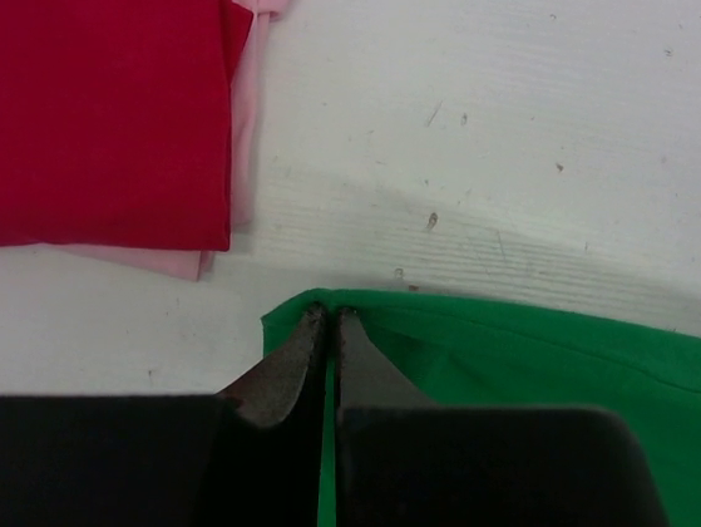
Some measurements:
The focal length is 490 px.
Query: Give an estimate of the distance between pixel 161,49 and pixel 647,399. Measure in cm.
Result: Roughly 27.7 centimetres.
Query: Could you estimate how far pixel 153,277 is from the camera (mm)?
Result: Roughly 254 millimetres from the viewpoint.
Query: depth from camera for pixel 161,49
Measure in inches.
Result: 8.3 inches.
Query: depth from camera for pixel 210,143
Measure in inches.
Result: 8.6 inches from the camera.
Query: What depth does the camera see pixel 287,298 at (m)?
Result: It's roughly 0.252 metres from the lens.
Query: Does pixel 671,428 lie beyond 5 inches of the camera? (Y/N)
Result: Y
